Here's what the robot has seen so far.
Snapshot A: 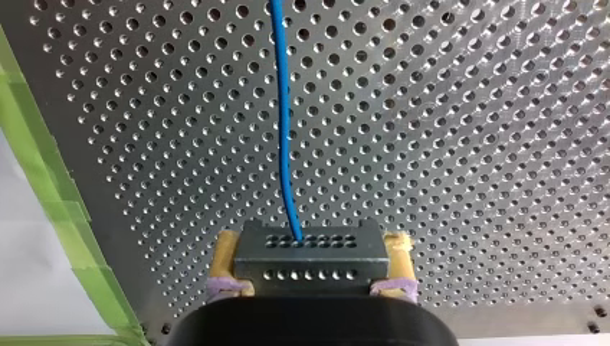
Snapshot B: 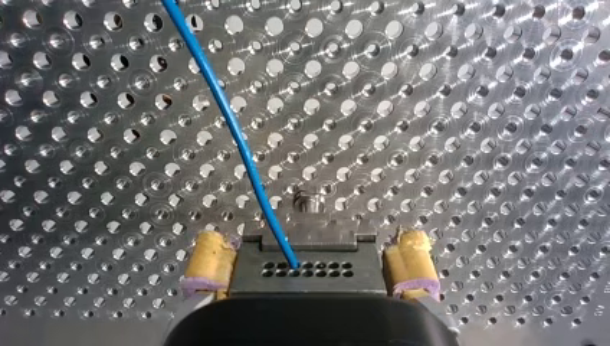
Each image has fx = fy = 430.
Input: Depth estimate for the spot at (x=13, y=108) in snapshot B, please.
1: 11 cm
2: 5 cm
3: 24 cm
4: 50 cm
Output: 3: 24 cm
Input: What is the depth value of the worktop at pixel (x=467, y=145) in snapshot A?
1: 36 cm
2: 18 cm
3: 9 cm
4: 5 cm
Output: 1: 36 cm
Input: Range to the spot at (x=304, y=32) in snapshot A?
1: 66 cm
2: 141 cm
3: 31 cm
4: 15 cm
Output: 3: 31 cm
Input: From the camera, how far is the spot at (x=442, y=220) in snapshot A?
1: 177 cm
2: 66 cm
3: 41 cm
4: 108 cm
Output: 3: 41 cm
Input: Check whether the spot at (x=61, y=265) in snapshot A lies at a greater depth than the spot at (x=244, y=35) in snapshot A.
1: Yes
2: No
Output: 1: Yes
